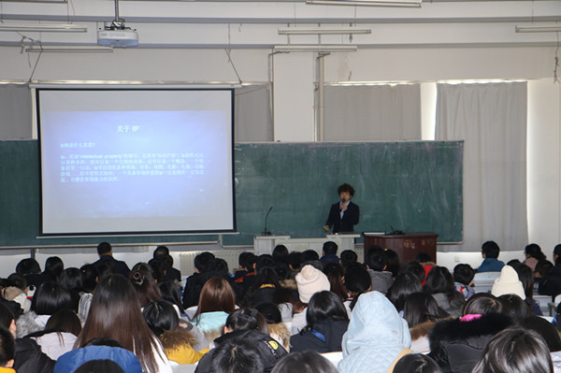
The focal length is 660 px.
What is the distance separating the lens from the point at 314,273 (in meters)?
4.60

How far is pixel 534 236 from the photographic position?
970 centimetres

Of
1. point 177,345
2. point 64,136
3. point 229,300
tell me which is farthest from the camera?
point 64,136

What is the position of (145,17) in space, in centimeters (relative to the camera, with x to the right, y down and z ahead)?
(-169, -212, 823)

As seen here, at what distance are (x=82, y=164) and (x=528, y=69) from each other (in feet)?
21.1

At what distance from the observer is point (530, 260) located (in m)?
7.14

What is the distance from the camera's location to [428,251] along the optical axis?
864 cm

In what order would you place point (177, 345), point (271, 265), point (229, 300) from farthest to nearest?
point (271, 265) > point (229, 300) > point (177, 345)

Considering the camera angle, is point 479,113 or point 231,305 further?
point 479,113

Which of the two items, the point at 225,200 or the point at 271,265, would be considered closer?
the point at 271,265

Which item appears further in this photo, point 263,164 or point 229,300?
point 263,164

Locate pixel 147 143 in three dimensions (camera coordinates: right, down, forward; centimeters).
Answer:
(-176, -57, 866)

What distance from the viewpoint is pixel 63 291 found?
154 inches

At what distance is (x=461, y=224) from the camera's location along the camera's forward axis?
905cm

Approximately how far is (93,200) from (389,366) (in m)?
6.72

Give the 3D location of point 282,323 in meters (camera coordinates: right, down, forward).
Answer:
(0.01, 0.73, 3.51)

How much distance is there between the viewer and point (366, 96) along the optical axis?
31.0 ft

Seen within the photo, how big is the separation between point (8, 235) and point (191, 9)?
12.4 feet

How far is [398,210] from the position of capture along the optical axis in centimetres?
902

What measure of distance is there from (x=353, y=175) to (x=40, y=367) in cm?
685

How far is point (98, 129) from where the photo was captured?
336 inches

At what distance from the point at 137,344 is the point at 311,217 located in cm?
624

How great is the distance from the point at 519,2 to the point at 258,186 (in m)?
4.18
